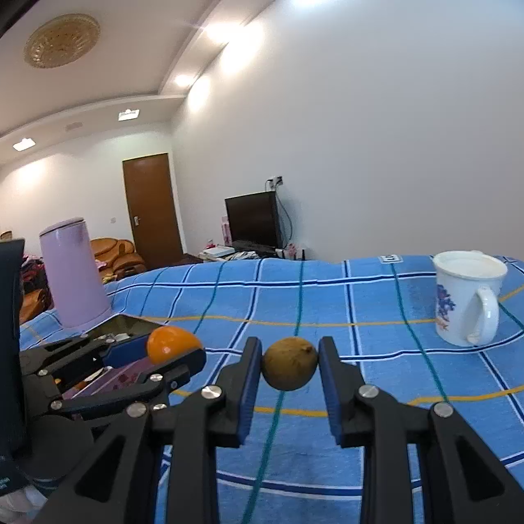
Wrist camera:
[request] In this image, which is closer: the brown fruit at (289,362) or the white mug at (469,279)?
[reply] The brown fruit.
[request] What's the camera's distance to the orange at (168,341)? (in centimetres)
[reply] 15.6 centimetres.
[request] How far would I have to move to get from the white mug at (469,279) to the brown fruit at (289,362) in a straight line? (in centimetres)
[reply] 21.6 centimetres.
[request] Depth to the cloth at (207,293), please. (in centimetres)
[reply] 43.5 centimetres.
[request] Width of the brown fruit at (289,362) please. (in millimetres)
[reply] 29 millimetres.
